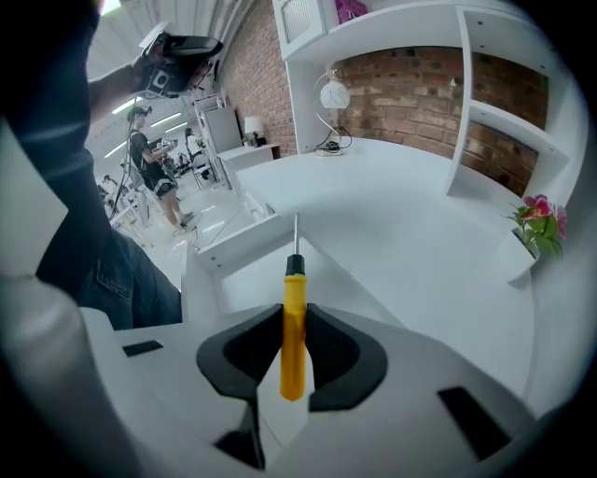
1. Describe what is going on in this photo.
A gripper with black fingers holds a screwdriver with a yellow handle near a white desk and an open drawer. The desk has a lamp with a round shade and a pot of pink flowers, with a brick wall behind it. On the left, someone stands close to the camera, and another person is further back in a bright room.
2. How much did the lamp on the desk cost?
Can't tell from the photo.
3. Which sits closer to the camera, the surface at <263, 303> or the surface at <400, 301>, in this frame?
the surface at <400, 301>
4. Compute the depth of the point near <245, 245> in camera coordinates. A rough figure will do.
15 inches
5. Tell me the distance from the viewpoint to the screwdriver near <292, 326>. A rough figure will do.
4 inches
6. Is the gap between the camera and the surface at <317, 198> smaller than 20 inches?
yes
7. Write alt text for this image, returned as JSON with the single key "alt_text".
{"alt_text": "Wrist-camera view of a gripper holding a yellow-handled screwdriver beside a white desk with a lamp and pink flowers, against a brick wall"}
